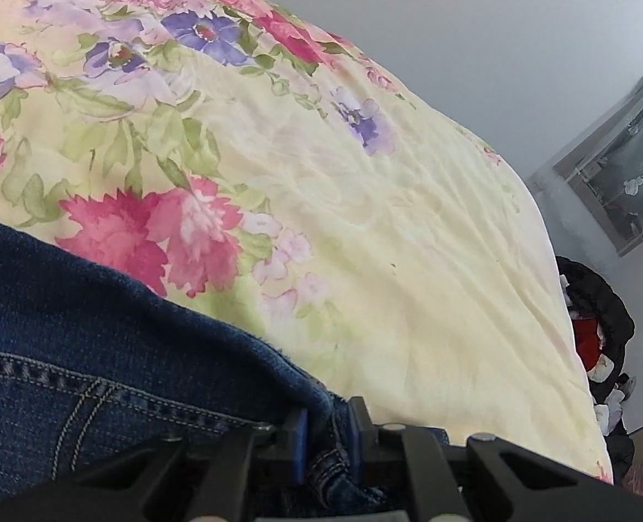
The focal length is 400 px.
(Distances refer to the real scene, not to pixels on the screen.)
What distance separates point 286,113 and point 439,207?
175mm

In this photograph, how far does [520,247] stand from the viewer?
0.457 m

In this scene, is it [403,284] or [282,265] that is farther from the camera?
[403,284]

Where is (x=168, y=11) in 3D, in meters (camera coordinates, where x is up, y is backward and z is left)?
(0.259, -0.344, 0.154)

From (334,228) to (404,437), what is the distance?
0.183 m

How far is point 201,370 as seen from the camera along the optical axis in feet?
0.421

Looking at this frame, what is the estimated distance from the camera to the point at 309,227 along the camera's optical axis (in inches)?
9.78

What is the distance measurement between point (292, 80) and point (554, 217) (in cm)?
195.9

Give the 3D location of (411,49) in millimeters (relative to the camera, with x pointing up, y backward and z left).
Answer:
(865, -1487, -354)

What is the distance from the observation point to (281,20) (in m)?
0.505

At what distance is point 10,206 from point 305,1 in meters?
1.616

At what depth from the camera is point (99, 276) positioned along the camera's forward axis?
0.398ft

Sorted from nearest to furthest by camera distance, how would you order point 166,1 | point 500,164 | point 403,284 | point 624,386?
point 403,284, point 166,1, point 500,164, point 624,386

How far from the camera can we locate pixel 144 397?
117 millimetres

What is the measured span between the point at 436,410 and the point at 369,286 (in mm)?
83

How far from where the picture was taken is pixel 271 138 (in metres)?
0.289

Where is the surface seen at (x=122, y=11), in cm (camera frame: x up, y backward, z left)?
(23.8, -30.0, 18.3)

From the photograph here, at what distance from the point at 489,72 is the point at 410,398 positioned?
168.2cm

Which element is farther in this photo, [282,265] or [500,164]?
[500,164]

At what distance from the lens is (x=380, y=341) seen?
226 mm

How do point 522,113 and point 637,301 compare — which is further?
point 637,301

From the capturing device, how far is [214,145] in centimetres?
24.7

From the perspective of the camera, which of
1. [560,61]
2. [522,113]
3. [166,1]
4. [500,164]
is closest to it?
[166,1]
